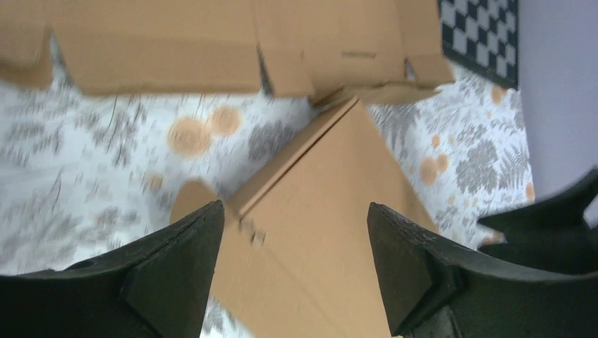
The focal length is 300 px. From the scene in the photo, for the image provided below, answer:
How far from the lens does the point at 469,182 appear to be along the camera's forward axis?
21.42 inches

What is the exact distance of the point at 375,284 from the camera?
0.326 meters

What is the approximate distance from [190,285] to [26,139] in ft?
0.723

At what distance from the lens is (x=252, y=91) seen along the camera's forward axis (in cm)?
30.6

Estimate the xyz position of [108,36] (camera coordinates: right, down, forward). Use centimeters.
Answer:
(-16.2, -11.5, 25.3)

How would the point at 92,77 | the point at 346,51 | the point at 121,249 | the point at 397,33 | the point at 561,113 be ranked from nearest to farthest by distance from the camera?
the point at 121,249 < the point at 92,77 < the point at 346,51 < the point at 397,33 < the point at 561,113

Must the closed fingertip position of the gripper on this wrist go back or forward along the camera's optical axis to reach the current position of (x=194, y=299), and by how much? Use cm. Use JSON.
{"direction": "back", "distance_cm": 4.1}

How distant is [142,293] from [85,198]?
0.726ft

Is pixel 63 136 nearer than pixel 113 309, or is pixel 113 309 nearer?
pixel 113 309

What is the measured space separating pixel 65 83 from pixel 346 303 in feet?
1.043

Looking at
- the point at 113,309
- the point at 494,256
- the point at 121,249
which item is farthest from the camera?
the point at 494,256

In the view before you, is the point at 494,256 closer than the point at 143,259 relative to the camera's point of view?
No

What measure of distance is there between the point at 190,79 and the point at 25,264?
0.633ft

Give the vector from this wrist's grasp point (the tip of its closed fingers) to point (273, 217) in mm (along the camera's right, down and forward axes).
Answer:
(-22, 21, 116)

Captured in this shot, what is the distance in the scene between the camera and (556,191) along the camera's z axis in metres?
0.663

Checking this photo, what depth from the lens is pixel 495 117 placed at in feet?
1.988

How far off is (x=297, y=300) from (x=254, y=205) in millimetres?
97

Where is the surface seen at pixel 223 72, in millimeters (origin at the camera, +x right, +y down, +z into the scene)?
(-74, -97, 292)

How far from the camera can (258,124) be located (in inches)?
13.02

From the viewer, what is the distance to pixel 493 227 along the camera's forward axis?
13.28 inches

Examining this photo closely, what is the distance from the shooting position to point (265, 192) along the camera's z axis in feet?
0.861

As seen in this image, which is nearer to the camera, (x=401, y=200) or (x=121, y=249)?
(x=121, y=249)

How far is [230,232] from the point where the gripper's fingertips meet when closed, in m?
0.114

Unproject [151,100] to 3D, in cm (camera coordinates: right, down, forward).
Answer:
(-13.6, -6.6, 27.5)

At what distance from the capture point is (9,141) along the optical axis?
0.732 feet

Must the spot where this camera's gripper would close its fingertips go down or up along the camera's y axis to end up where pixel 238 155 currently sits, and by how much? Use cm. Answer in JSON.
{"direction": "up", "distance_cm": 3.6}

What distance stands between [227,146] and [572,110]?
71.4 cm
